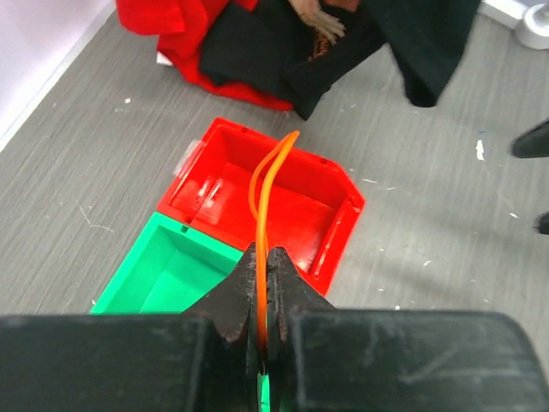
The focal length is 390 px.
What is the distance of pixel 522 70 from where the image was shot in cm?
54.2

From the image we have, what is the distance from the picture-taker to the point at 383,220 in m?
0.45

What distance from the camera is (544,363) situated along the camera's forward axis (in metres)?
0.39

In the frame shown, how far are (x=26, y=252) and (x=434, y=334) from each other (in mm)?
495

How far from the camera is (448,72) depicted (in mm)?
281

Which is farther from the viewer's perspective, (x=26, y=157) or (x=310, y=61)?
(x=26, y=157)

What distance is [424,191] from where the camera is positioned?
0.47 meters

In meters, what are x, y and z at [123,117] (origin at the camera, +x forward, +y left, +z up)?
(0.503, 0.196, 0.114)

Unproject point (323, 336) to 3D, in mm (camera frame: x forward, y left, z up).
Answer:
(34, -4, -11)

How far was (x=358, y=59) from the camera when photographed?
35.2 cm

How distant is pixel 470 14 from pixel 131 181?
1.250 feet

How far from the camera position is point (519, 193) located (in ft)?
1.53

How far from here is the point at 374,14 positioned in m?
0.26

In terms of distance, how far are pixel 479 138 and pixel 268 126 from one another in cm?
27.0

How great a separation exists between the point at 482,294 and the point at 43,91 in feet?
1.97

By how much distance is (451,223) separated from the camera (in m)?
0.45

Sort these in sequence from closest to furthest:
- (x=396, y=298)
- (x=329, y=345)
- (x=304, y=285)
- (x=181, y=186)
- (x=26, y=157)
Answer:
(x=329, y=345)
(x=304, y=285)
(x=181, y=186)
(x=396, y=298)
(x=26, y=157)

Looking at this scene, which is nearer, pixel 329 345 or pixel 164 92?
pixel 329 345

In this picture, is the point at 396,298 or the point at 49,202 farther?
the point at 49,202

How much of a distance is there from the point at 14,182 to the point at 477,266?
548mm

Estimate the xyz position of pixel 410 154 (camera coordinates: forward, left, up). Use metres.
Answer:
(0.486, -0.169, 0.065)

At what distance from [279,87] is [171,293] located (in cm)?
27.0

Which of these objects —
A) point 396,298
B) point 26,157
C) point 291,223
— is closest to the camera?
point 396,298
